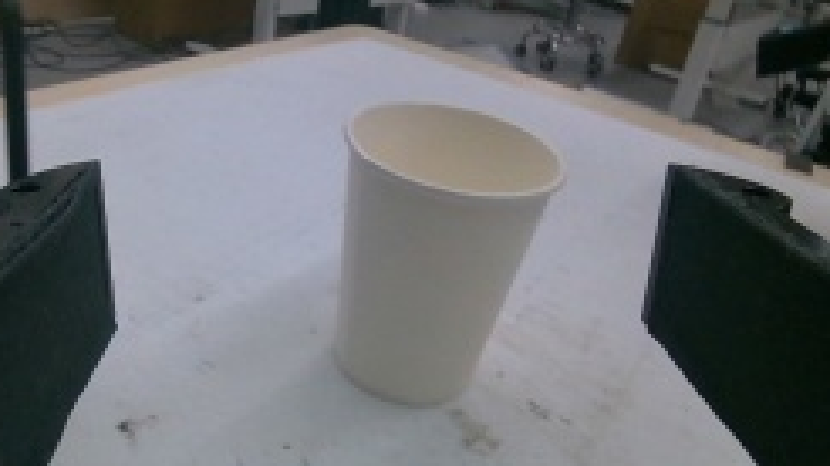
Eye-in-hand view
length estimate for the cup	11 centimetres
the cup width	6 centimetres
